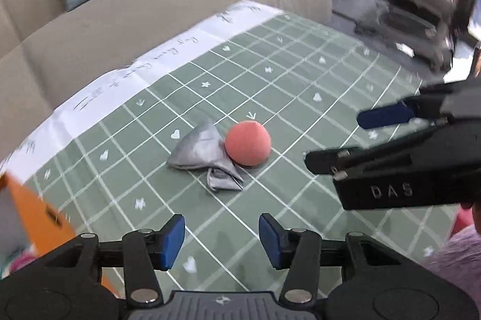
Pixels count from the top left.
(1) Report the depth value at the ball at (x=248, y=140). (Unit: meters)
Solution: 0.276
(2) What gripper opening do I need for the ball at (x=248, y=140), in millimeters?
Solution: 51
